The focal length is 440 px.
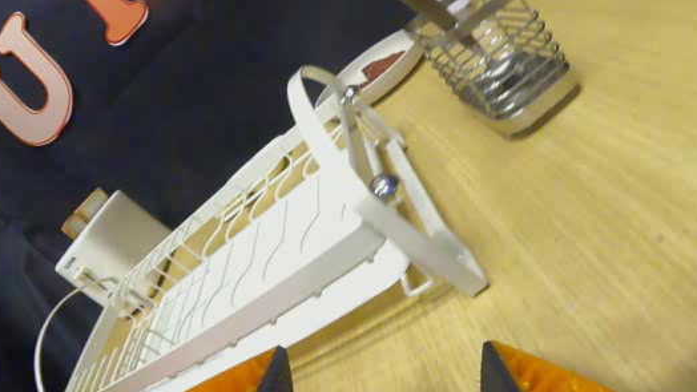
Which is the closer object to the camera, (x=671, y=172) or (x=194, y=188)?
(x=671, y=172)

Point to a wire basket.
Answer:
(507, 65)

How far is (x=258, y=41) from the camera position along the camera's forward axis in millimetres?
735

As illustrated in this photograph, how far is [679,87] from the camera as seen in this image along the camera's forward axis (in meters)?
0.184

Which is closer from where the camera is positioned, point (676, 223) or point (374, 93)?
point (676, 223)

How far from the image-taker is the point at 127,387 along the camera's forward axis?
0.248m

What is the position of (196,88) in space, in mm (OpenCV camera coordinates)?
(-293, -232, 773)

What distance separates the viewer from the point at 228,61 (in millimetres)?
751

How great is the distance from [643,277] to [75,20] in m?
0.960

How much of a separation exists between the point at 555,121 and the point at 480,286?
0.444 feet

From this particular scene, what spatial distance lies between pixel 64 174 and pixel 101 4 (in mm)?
445

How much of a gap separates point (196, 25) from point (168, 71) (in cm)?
11.4

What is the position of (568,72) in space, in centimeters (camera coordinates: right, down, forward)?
(14.1, -9.0, 24.3)

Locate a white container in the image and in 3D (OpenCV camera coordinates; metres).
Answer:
(113, 241), at (-0.346, 0.080, 0.574)

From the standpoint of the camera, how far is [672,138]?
16.9cm

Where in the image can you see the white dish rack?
(257, 265)

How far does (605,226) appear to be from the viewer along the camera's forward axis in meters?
0.170

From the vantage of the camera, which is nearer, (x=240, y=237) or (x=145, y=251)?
(x=240, y=237)

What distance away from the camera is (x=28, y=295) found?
827 millimetres

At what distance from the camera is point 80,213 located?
59.0 centimetres

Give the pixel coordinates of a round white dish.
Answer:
[379, 65]
